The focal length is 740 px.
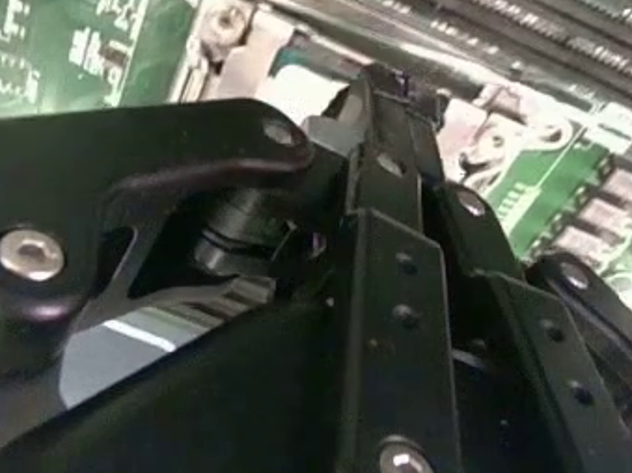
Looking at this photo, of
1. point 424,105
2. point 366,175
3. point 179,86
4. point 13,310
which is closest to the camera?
point 13,310

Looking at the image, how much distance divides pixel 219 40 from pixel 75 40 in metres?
0.039

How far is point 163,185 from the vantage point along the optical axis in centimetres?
9.1

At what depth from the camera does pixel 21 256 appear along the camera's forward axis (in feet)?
0.230

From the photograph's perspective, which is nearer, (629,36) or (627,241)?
(629,36)

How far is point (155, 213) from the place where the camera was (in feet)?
0.307

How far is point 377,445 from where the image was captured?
66 mm

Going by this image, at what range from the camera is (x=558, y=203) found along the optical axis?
7.50 inches

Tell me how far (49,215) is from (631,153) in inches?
5.80

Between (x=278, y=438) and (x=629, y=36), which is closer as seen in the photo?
(x=278, y=438)

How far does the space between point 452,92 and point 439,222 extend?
62 millimetres

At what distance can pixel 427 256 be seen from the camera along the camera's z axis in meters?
0.097

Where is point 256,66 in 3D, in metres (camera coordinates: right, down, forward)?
(-0.014, -0.040, 0.169)

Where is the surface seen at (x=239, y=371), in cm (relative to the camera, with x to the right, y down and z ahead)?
(-0.8, 1.3, 7.6)

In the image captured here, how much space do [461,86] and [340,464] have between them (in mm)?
123

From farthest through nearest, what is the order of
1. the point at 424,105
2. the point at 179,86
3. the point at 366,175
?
the point at 179,86 > the point at 424,105 > the point at 366,175

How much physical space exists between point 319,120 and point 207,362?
0.067 meters

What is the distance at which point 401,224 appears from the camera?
0.100 meters

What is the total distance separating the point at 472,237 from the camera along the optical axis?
4.50 inches

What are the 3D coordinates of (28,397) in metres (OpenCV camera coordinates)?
(-0.027, 0.015, 0.072)

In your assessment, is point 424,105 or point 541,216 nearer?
point 424,105

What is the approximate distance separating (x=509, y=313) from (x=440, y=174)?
44mm

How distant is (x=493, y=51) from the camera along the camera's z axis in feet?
0.536
